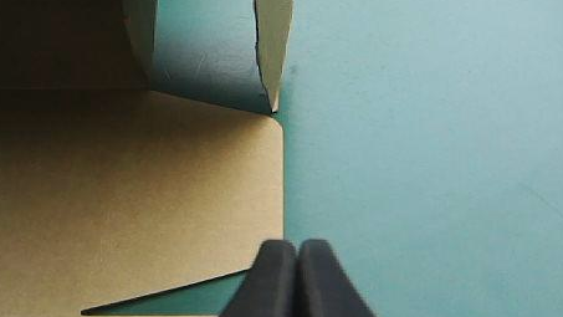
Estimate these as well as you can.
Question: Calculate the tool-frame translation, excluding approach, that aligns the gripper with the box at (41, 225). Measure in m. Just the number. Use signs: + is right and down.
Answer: (-0.137, 0.100)

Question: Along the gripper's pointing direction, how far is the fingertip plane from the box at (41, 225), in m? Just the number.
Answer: 0.192

